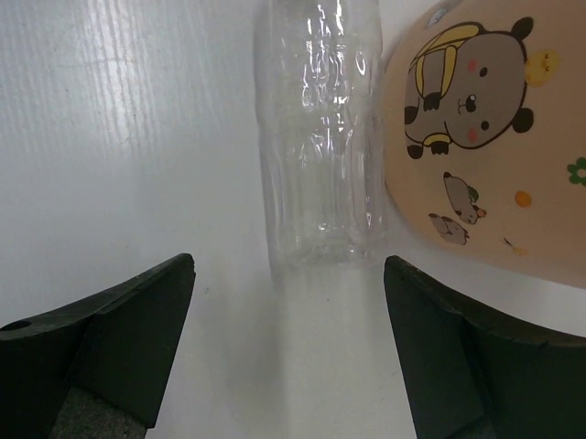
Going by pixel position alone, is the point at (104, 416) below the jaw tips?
Yes
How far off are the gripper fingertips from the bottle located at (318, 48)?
About 16.0 centimetres
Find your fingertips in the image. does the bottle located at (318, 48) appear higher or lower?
Higher
